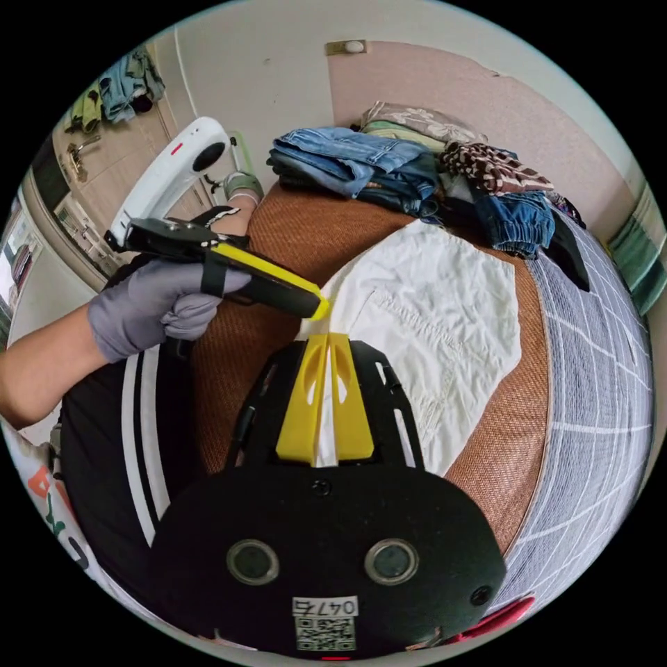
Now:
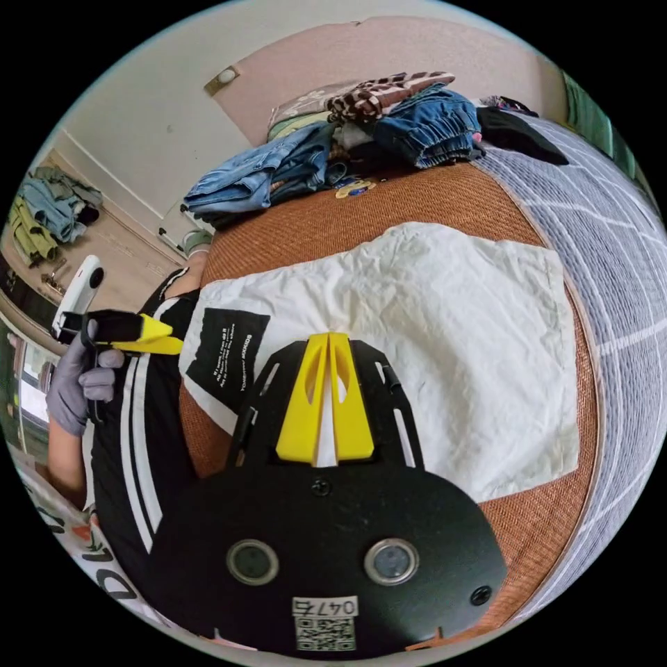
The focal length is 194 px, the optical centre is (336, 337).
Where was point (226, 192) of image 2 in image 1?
[325, 161]
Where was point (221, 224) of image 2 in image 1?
[290, 183]
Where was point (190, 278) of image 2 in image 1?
[240, 222]
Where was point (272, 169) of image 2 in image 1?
[380, 171]
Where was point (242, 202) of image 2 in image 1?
[337, 181]
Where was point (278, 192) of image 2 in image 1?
[371, 192]
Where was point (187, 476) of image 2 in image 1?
[195, 442]
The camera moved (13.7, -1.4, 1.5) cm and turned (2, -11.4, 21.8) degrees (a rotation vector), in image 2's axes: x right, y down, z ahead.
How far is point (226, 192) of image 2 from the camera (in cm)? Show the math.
Match in image 1: (325, 161)
Lens distortion: too large to triangulate
Depth ≈ 30.0 cm
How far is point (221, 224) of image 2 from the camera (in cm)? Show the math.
Match in image 1: (290, 183)
Lens distortion: too large to triangulate
Depth ≈ 40.2 cm
